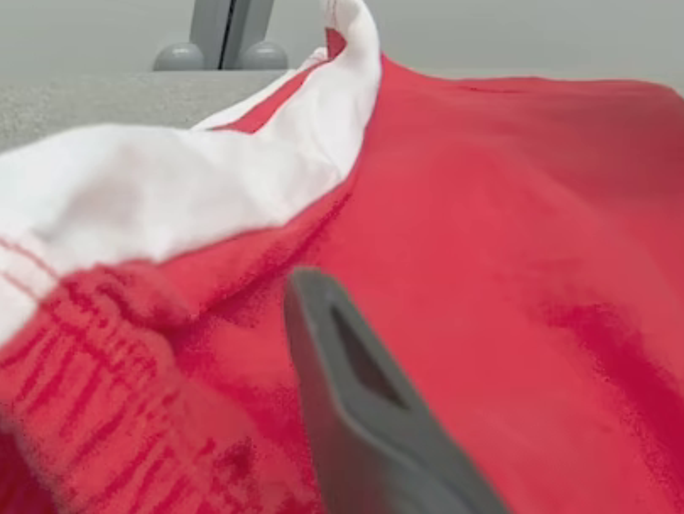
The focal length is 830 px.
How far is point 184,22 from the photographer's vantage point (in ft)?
2.04

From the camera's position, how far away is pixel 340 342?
96 mm

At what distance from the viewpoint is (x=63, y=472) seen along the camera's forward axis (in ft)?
0.26

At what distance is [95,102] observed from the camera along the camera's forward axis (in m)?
0.30

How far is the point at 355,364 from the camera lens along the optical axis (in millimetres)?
94

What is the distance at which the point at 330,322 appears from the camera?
98 mm
